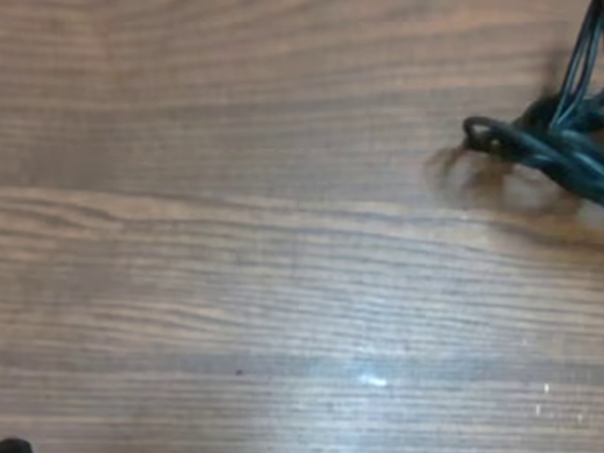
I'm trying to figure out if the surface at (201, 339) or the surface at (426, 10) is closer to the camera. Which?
The surface at (201, 339).
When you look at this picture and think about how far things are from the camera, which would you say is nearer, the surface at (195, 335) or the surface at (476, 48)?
The surface at (195, 335).
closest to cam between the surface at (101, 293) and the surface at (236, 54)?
The surface at (101, 293).
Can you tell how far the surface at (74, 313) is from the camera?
Approximately 11.0 in.
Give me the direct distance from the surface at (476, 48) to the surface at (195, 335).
Approximately 8.2 in.
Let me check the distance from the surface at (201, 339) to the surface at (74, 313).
Approximately 2.1 in.
